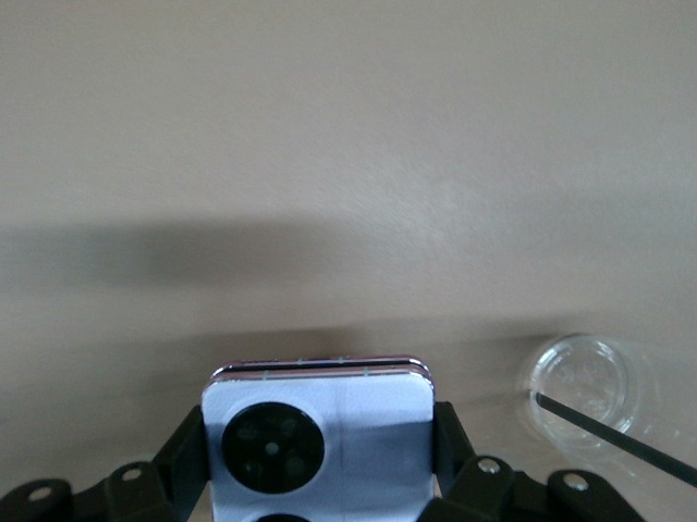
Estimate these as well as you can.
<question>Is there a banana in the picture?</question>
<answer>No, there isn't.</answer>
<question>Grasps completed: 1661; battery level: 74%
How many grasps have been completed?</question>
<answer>1661 grasps</answer>
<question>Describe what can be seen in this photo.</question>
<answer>A pale-lilac folded phone sits between black gripper fingers over a plain light surface, with a clear glass and a thin black straw off to the right.</answer>
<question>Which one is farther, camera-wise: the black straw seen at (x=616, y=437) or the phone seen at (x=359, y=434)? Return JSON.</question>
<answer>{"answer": "black straw"}</answer>
